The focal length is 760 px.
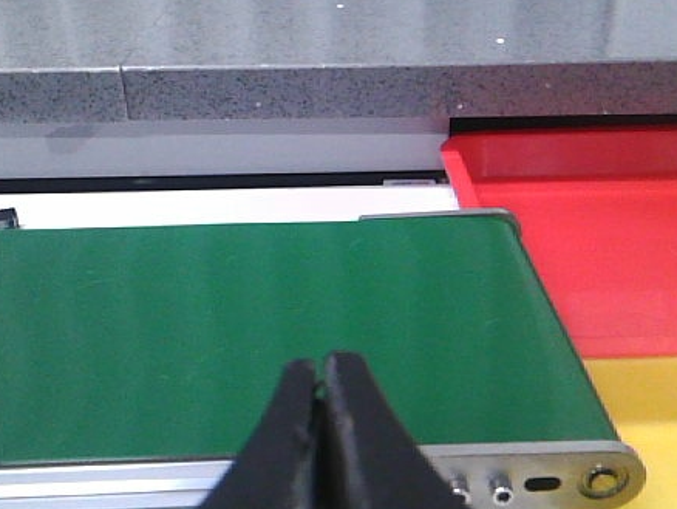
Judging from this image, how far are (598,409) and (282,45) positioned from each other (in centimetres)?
35.8

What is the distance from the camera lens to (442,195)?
0.54 m

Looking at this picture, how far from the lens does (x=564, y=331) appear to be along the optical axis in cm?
30.2

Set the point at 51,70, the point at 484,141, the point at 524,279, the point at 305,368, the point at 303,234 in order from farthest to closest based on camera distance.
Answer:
the point at 484,141 > the point at 51,70 > the point at 303,234 > the point at 524,279 > the point at 305,368

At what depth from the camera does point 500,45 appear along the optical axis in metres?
0.53

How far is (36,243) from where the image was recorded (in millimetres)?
355

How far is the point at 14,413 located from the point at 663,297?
13.32 inches

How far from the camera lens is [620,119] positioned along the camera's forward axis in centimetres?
53.8

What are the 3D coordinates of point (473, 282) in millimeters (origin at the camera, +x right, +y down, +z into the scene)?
(58, 12, 328)

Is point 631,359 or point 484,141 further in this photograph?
point 484,141

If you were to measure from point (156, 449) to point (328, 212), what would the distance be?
292 mm

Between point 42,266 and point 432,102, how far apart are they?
0.28m

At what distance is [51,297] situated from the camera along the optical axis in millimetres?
321

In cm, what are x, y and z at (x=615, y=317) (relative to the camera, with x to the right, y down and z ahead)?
(14.9, 3.4, 41.8)

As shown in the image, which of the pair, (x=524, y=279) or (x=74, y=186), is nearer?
(x=524, y=279)

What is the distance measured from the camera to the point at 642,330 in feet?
1.34

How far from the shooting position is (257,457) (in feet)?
0.28

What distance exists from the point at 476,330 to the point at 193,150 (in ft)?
1.03

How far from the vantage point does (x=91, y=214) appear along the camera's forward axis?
1.720ft

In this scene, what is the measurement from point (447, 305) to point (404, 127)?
24.8cm

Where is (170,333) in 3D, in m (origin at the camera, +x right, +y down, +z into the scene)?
(-0.066, 0.031, 0.302)

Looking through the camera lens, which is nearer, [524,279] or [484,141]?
[524,279]

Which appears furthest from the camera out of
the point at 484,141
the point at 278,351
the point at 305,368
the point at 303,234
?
the point at 484,141
